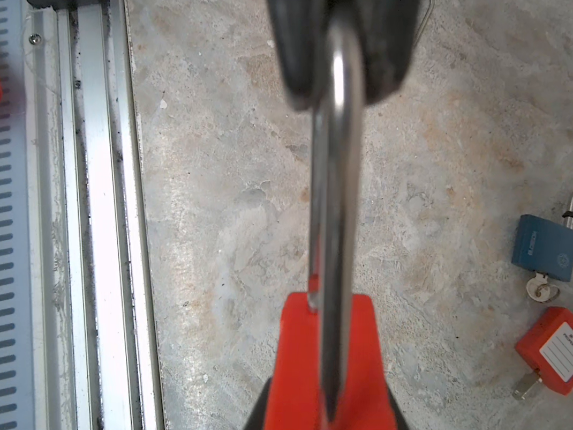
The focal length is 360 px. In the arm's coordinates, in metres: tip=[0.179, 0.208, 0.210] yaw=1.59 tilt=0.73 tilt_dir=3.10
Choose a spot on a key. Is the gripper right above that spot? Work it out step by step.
Key: pixel (523, 385)
Spot straight below the gripper: (311, 400)
Offset right in the picture ≈ 0.169 m
Offset up in the picture ≈ -0.038 m (measured in the arm's xy plane; from this camera angle, the point appears above the landing spot)
Picture right, in the arm's axes = (cos(yaw), sin(yaw)) = (cos(1.59), sin(1.59)) = (-0.019, 1.000)
Picture up, in the arm's axes = (-sin(yaw), cos(yaw)) = (-1.000, -0.019)
Move = offset right × picture right + offset up × picture up = 0.169 × (-0.019, 1.000) + (-0.038) × (-1.000, -0.019) = (0.035, 0.170) m
Goal = tip + move = (0.179, 0.208) + (0.035, 0.170) = (0.214, 0.378) m
Distance to move = √(0.035² + 0.170²) = 0.174 m
Lined up (within 0.02 m)? 0.174 ≥ 0.02, so no
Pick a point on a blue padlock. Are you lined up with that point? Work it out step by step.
Blue padlock: pixel (544, 246)
Spot straight below the gripper: (311, 400)
Offset right in the picture ≈ 0.194 m
Offset up in the picture ≈ 0.057 m
Picture right, in the arm's axes = (cos(yaw), sin(yaw)) = (cos(1.59), sin(1.59)) = (-0.019, 1.000)
Picture up, in the arm's axes = (-sin(yaw), cos(yaw)) = (-1.000, -0.019)
Move = offset right × picture right + offset up × picture up = 0.194 × (-0.019, 1.000) + 0.057 × (-1.000, -0.019) = (-0.061, 0.193) m
Goal = tip + move = (0.179, 0.208) + (-0.061, 0.193) = (0.118, 0.401) m
Distance to move = √((-0.061)² + 0.193²) = 0.202 m
Lined up (within 0.02 m)? 0.202 ≥ 0.02, so no
